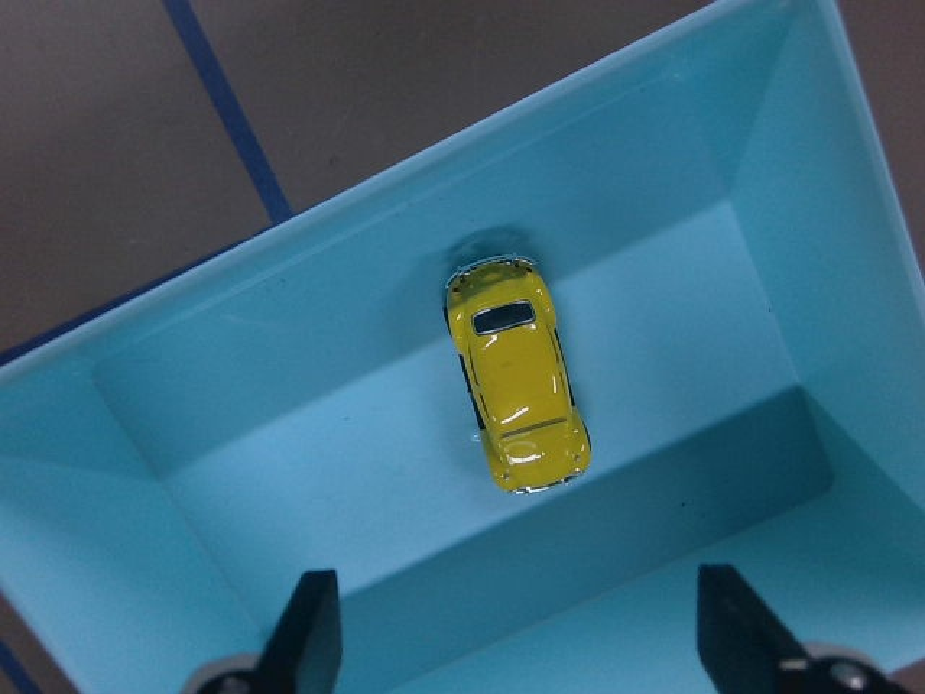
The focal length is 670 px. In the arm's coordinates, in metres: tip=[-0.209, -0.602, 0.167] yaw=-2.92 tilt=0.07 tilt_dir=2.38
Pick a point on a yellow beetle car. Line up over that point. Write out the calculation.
Yellow beetle car: pixel (499, 304)
Where the gripper would land: (481, 429)
Offset right in the image ≈ 0.008 m
Offset up in the image ≈ 0.055 m
Image right, in the arm's axes = (cos(yaw), sin(yaw)) = (cos(-2.92), sin(-2.92)) = (-0.976, -0.220)
Image up, in the arm's axes = (-sin(yaw), cos(yaw)) = (0.220, -0.976)
Move = offset right · image right + offset up · image up = 0.008 · (-0.976, -0.220) + 0.055 · (0.220, -0.976) = (0.004, -0.055) m
Target = tip + move = (-0.209, -0.602) + (0.004, -0.055) = (-0.205, -0.657) m
Length of the move = √(0.004² + (-0.055)²) = 0.055 m
Lined up before the move (within 0.02 m)? 0.055 ≥ 0.02, so no
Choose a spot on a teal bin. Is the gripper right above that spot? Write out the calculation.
Teal bin: pixel (255, 425)
Where the gripper would land: (481, 429)
Offset right in the image ≈ -0.104 m
Offset up in the image ≈ -0.003 m
Image right, in the arm's axes = (cos(yaw), sin(yaw)) = (cos(-2.92), sin(-2.92)) = (-0.976, -0.220)
Image up, in the arm's axes = (-sin(yaw), cos(yaw)) = (0.220, -0.976)
Move = offset right · image right + offset up · image up = -0.104 · (-0.976, -0.220) + (-0.003) · (0.220, -0.976) = (0.101, 0.026) m
Target = tip + move = (-0.209, -0.602) + (0.101, 0.026) = (-0.108, -0.576) m
Length of the move = √(0.101² + 0.026²) = 0.104 m
Lined up (within 0.02 m)? 0.104 ≥ 0.02, so no
